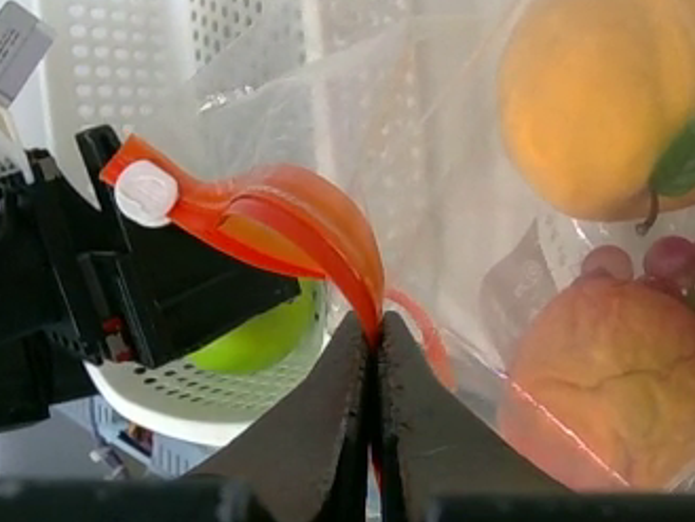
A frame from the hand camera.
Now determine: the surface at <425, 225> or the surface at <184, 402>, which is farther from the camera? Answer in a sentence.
In this photo, of the surface at <425, 225> and the surface at <184, 402>, the more distant one is the surface at <184, 402>.

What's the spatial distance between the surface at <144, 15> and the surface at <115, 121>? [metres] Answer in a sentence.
Between the surface at <144, 15> and the surface at <115, 121>, the distance is 0.072 meters.

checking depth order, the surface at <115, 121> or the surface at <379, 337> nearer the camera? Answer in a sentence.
When the surface at <115, 121> and the surface at <379, 337> are compared by distance to the camera, the closer is the surface at <379, 337>.

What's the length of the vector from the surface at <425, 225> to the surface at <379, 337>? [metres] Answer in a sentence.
The distance from the surface at <425, 225> to the surface at <379, 337> is 0.234 meters.

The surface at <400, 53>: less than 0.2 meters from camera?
no

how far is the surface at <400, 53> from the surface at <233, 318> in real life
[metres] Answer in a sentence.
Going straight from the surface at <233, 318> to the surface at <400, 53> covers 0.141 meters.

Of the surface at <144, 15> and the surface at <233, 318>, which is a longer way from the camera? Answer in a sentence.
As for the surface at <144, 15> and the surface at <233, 318>, the farther away is the surface at <144, 15>.

